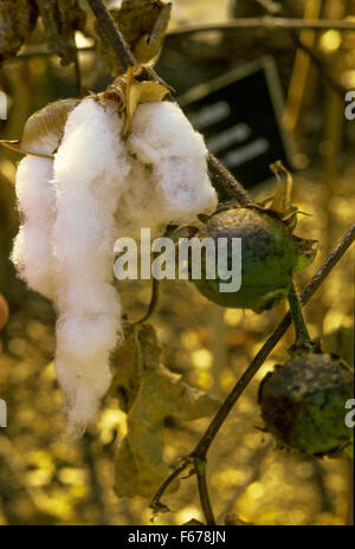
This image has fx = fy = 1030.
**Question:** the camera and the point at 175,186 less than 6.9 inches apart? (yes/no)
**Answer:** no

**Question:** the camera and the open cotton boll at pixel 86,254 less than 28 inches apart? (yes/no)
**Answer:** yes

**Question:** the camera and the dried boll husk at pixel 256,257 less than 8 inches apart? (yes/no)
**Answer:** no

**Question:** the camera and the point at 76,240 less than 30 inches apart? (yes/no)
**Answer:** yes

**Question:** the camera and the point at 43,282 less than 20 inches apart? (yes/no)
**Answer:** yes

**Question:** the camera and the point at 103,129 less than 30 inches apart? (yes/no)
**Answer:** yes

